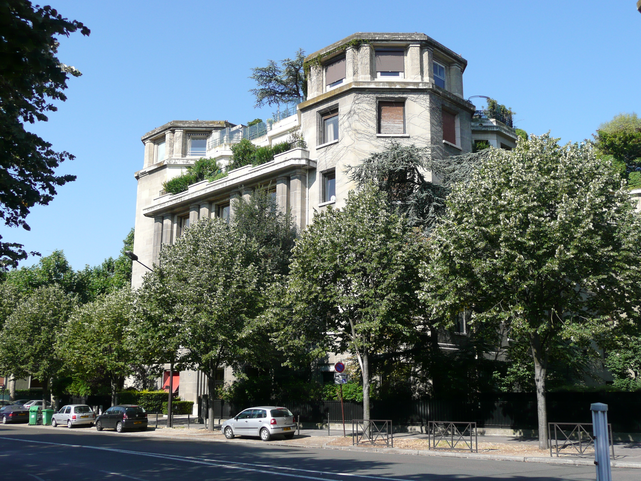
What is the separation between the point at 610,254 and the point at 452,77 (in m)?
23.3

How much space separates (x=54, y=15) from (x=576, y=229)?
15983 mm

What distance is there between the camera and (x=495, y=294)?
65.0 ft

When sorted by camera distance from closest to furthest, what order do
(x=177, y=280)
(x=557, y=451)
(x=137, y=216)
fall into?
1. (x=557, y=451)
2. (x=177, y=280)
3. (x=137, y=216)

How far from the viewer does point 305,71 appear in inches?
1545

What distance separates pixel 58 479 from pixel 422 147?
79.8 ft

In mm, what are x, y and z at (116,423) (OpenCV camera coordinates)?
(-11425, 10244, 31219)

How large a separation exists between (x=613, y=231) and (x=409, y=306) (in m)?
8.42

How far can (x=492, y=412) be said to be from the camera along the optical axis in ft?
81.9

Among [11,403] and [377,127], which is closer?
[377,127]

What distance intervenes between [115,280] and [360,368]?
156ft

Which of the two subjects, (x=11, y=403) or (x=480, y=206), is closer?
(x=480, y=206)

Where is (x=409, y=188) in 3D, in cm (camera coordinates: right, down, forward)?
(490, -288, 3078)

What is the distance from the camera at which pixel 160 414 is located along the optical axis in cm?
4181

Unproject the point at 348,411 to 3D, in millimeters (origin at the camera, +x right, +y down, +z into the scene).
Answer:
(1420, 8569, 27969)

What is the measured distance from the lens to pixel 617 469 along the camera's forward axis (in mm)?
14688

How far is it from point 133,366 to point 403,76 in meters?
28.5

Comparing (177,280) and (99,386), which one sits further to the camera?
(99,386)

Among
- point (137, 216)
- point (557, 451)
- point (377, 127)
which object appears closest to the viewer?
point (557, 451)

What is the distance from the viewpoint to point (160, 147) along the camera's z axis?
52125mm

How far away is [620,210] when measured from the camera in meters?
19.3

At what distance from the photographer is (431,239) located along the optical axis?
21.8 meters

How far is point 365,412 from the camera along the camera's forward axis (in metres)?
23.4
